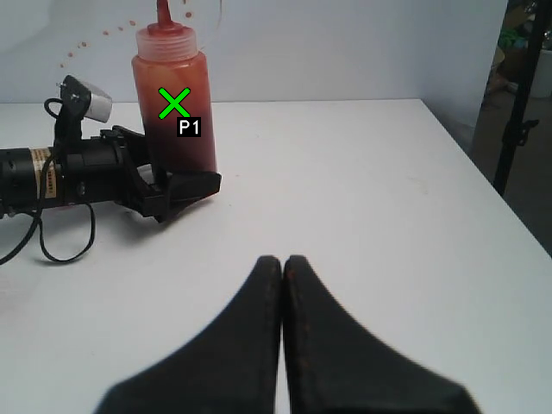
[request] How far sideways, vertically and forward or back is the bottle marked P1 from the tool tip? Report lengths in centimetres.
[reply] Left 9.9 cm, up 0.5 cm, forward 33.2 cm
